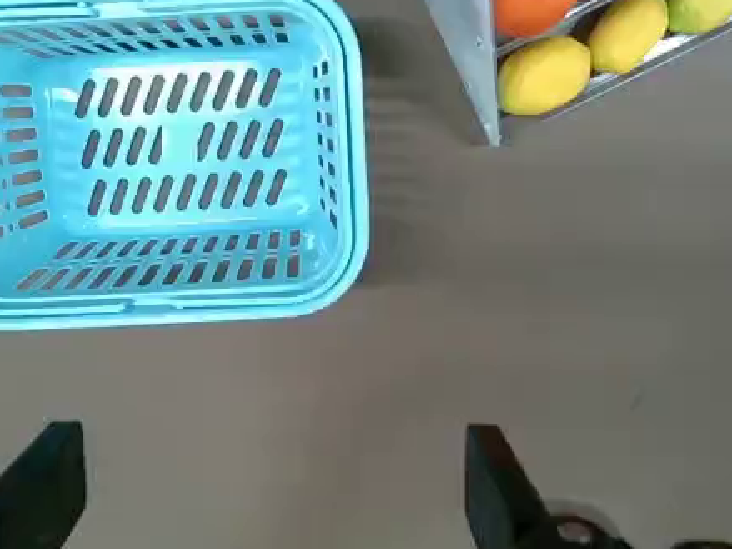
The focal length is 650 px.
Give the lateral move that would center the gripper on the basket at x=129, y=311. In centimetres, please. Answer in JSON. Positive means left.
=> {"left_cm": 12.9}
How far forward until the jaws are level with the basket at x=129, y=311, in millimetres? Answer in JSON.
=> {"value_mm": 303}
